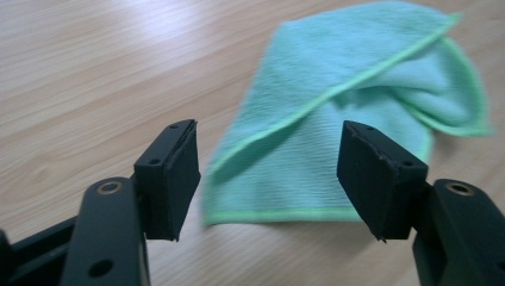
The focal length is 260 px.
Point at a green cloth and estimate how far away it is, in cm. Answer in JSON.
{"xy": [332, 143], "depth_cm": 14.4}
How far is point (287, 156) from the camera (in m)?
0.165
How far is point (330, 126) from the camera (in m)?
0.154
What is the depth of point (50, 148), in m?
0.167
